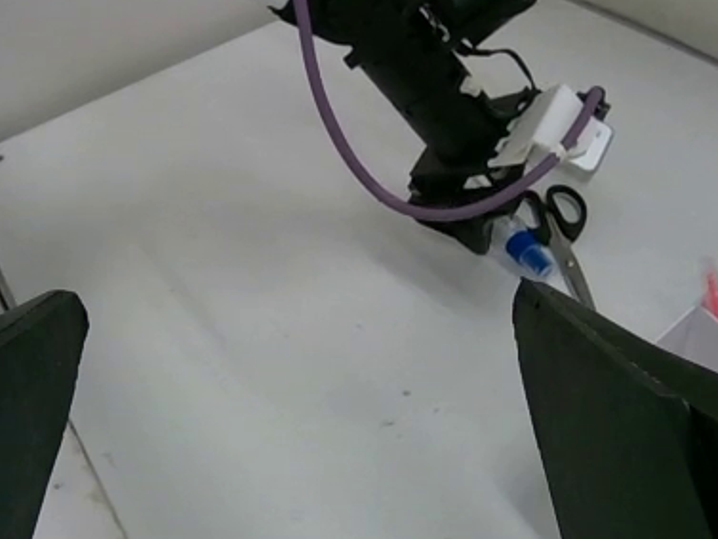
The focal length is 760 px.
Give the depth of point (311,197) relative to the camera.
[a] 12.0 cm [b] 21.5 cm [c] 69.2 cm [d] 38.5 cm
c
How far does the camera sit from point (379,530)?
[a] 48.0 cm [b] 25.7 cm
a
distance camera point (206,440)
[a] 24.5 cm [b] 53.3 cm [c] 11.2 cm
b
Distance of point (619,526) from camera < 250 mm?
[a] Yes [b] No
a
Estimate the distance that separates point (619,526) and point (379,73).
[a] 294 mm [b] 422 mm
b
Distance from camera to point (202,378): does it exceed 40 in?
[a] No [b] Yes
a
